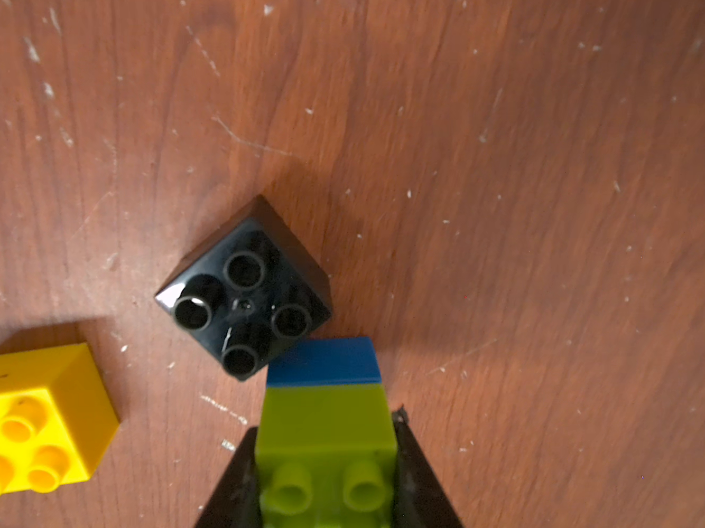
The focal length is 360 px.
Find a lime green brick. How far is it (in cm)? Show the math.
Location: (325, 439)
Edges: (259, 475), (394, 471)
Apparent span = √((394 - 259)² + (475 - 471)²) = 135 px
Actual span ≈ 2.9 cm
Distance from the camera = focal length · actual span / apparent span = 360 · 2.9 / 135 = 7.7 cm
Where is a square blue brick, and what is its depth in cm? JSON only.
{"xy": [325, 361], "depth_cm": 9.8}
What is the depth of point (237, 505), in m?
0.07
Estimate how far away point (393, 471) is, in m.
0.08
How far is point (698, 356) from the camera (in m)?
0.12
